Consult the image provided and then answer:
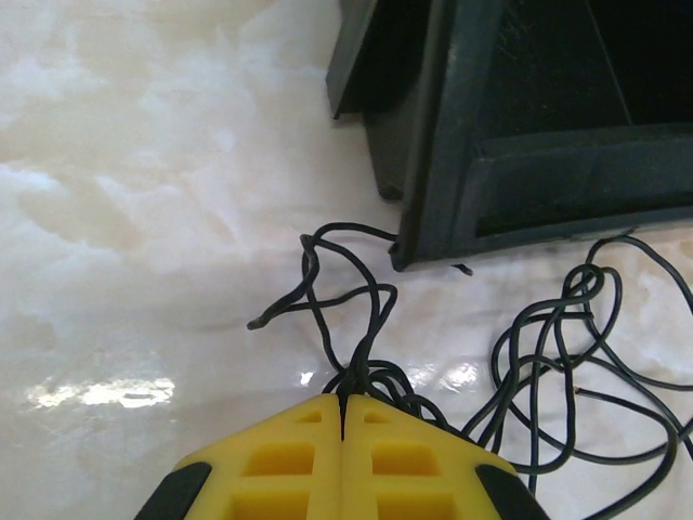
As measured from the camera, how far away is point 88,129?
0.11 meters

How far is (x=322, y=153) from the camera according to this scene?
124 millimetres

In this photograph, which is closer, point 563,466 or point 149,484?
point 149,484

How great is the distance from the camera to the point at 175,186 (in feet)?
0.37

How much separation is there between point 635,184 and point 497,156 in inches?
1.67

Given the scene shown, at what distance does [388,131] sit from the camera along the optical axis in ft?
0.37

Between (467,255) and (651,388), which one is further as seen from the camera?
(651,388)

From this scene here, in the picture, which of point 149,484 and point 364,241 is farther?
point 364,241

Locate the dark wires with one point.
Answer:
(520, 368)

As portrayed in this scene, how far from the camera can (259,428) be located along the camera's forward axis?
0.07 m

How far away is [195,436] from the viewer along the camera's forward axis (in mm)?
99

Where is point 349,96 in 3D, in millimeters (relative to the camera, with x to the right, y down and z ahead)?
(3, -44, 113)

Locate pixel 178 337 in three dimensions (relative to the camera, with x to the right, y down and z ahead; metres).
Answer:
(-0.039, 0.018, 0.104)

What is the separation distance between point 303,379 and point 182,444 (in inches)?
1.25

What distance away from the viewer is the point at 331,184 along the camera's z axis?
122 millimetres

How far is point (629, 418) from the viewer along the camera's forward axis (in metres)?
0.12

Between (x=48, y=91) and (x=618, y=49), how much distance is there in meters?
0.18

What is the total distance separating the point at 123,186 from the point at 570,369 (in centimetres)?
13.4
